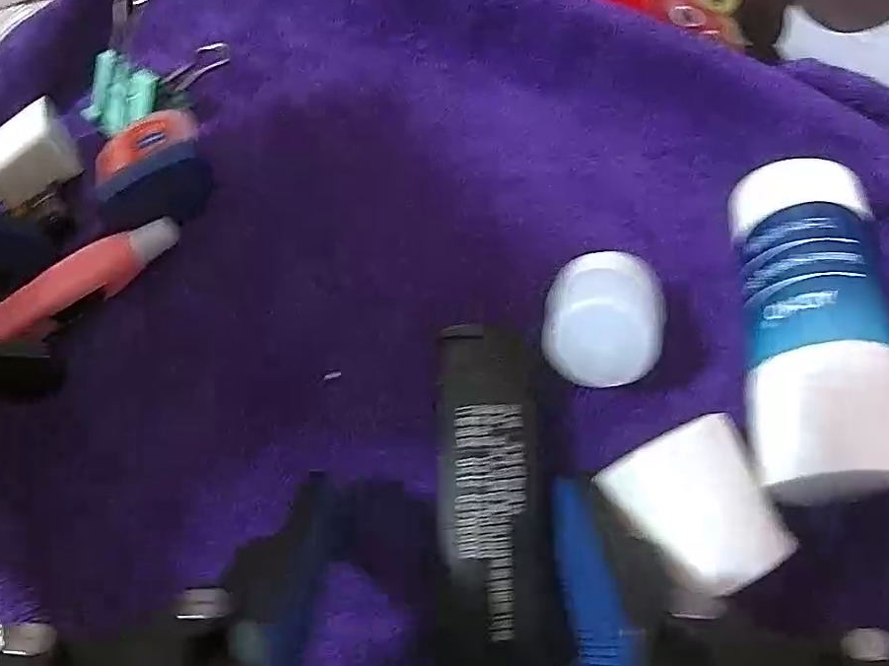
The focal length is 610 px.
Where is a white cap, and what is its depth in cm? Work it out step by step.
Pixel: (602, 306)
Endpoints: (596, 388), (612, 252)
Apparent size = √((612 − 596)² + (388 − 252)²) = 137 px
Real size ≈ 2.9 cm
Distance from the camera = focal length × real size / apparent size = 610 × 2.9 / 137 = 12.9 cm
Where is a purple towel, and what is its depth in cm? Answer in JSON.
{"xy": [422, 128], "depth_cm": 17.0}
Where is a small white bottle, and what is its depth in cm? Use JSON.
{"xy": [827, 364], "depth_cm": 9.8}
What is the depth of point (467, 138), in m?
0.167
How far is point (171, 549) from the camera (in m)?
0.123
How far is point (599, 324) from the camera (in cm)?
12.0
